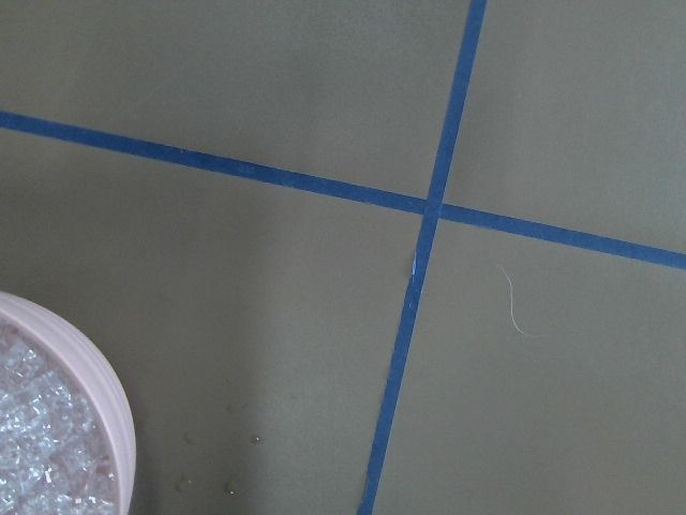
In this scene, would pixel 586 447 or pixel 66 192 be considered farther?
pixel 586 447

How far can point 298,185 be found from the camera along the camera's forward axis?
1.031 ft

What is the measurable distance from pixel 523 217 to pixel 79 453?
301 millimetres

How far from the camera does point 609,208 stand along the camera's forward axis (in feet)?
1.072

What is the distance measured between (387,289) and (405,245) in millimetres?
31

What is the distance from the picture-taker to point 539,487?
341 mm

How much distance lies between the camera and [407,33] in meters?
0.310

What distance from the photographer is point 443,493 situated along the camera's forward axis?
0.337 meters

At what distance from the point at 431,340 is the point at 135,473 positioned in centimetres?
21.3

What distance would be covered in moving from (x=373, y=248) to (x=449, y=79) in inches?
4.60

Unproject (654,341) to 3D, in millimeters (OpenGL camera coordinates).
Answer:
(211, -58, -336)

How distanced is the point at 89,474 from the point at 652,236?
0.379 meters

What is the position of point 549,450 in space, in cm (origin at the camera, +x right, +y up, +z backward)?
(14.0, -13.3, -33.9)

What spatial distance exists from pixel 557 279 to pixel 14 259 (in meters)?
0.348

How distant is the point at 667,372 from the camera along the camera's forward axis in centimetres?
33.9

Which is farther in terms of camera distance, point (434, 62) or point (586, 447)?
point (586, 447)

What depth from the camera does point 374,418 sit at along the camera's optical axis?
1.083 feet

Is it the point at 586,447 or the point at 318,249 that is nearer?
the point at 318,249

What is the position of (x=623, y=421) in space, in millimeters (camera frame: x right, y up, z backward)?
(192, -114, -340)

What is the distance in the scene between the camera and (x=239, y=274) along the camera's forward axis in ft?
1.041

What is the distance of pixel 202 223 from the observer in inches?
12.33
